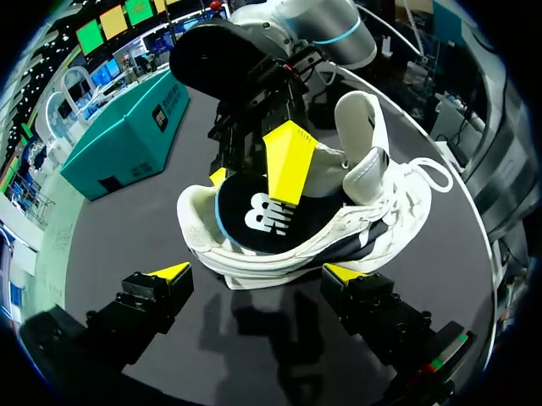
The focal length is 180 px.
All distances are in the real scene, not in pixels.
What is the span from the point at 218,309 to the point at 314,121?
14.53 inches

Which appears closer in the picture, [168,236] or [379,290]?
[379,290]

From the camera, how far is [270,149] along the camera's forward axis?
0.100 metres

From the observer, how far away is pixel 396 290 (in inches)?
6.05

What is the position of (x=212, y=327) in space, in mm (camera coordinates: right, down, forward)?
(-60, 149, 166)

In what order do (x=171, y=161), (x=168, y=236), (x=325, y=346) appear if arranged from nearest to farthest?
1. (x=325, y=346)
2. (x=168, y=236)
3. (x=171, y=161)

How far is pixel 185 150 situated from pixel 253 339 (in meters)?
0.360

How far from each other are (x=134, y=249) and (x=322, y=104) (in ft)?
1.633

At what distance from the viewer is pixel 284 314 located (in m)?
0.168

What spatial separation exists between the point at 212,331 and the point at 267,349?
6.7 cm

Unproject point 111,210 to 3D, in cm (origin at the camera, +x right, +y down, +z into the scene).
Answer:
(-34.4, 2.0, 29.4)

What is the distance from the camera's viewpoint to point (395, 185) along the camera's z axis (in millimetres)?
127

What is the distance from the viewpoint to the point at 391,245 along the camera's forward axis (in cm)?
14.2

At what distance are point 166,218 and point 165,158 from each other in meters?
0.151

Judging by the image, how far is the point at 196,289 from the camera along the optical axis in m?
0.194

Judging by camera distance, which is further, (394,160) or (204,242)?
(394,160)

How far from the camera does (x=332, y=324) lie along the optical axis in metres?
0.152

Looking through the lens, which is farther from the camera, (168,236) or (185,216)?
(168,236)

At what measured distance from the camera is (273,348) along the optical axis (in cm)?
14.7

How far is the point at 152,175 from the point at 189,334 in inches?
11.99

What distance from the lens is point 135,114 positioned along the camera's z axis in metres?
0.227

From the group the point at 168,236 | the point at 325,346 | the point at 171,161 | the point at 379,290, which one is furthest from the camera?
the point at 171,161

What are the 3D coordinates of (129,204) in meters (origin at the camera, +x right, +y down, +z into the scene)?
(-0.273, 0.006, 0.291)
